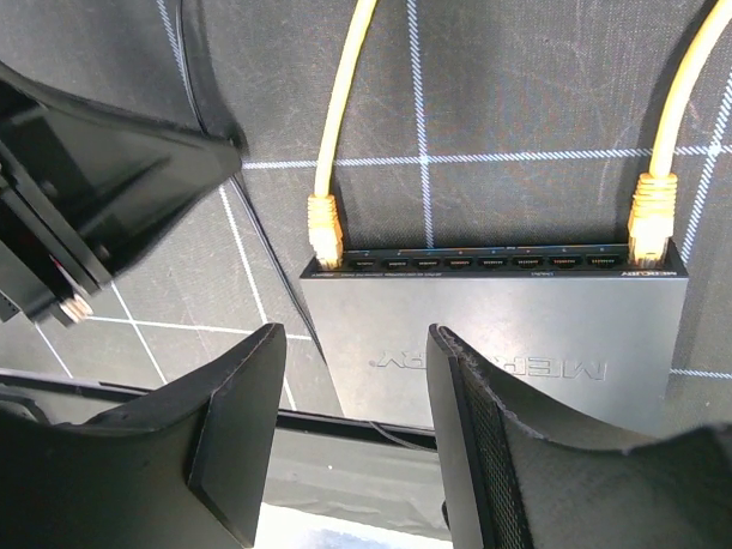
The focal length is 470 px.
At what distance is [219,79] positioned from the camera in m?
0.202

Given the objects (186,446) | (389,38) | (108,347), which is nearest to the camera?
(186,446)

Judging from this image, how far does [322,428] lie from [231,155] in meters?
0.206

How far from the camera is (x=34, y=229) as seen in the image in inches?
5.65

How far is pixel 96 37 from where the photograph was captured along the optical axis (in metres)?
0.207

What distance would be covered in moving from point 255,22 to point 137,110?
0.080m

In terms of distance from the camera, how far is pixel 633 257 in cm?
17.9

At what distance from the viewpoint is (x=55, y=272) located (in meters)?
0.154

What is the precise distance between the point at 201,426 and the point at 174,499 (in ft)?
0.038

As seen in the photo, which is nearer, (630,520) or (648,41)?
(630,520)

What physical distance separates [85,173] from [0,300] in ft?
0.763

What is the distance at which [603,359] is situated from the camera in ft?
0.650

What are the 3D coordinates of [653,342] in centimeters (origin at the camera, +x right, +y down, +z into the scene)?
(11.5, 2.7, 18.6)

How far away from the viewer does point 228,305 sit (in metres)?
0.285

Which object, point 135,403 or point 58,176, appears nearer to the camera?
point 135,403

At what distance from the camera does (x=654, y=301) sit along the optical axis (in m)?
0.177

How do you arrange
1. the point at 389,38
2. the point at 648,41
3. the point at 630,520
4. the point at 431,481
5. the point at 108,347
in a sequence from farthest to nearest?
the point at 108,347 → the point at 431,481 → the point at 389,38 → the point at 648,41 → the point at 630,520

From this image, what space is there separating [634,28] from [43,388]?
50.1 centimetres

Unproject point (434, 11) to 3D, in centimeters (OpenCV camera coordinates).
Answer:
(2.4, -9.3, 16.5)

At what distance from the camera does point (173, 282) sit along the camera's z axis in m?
0.287

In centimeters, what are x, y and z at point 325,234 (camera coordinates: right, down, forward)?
(-1.9, -1.8, 21.4)

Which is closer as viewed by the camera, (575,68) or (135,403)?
(135,403)

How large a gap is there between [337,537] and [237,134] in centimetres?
35.4
